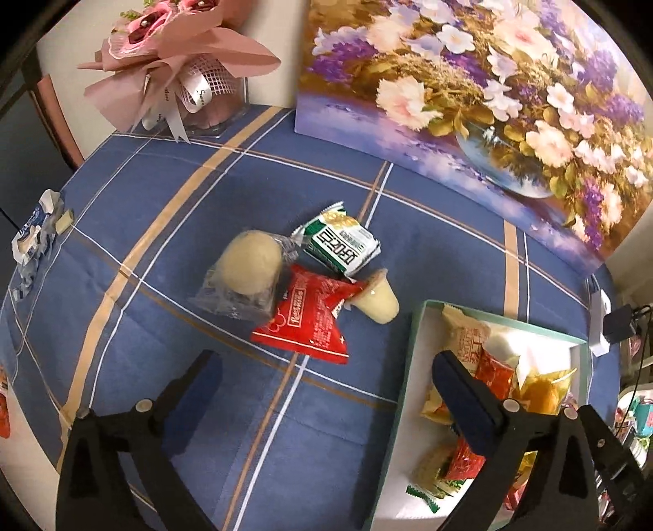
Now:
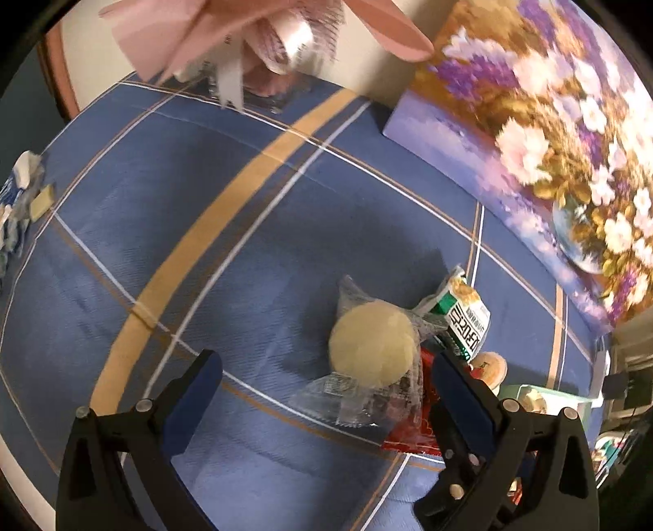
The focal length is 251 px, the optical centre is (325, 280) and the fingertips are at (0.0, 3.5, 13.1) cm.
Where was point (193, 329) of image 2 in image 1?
[151, 273]
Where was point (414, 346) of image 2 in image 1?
[278, 257]
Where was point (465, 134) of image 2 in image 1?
[351, 109]
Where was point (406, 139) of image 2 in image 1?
[311, 129]
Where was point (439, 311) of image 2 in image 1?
[306, 233]
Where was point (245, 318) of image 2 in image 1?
[180, 262]
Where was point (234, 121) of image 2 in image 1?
[186, 149]
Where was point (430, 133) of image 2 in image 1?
[327, 118]
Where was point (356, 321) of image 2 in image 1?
[234, 245]
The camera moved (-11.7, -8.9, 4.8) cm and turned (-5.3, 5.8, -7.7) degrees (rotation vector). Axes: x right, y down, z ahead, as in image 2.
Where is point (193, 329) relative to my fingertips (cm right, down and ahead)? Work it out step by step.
Match in image 1: (151, 273)
Lens distortion: too large to triangulate
Depth ≈ 15.7 cm
Right of the camera ≈ -9.3 cm
Down from the camera ≈ 3.5 cm
Offset = (right, down, depth) - fingertips = (-9.3, 3.5, 15.7) - (0.0, 3.5, 13.1) = (-9.3, 0.0, 2.6) cm
Between the fingers? no
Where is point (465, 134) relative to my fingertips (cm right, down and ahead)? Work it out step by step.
Match in image 1: (351, 109)
Lens distortion: too large to triangulate
Depth ≈ 21.5 cm
Right of the camera ≈ 15.7 cm
Down from the camera ≈ -16.3 cm
Offset = (right, down, depth) - fingertips = (15.7, -16.3, 21.5) - (0.0, 3.5, 13.1) = (15.7, -19.8, 8.4) cm
Between the fingers? no
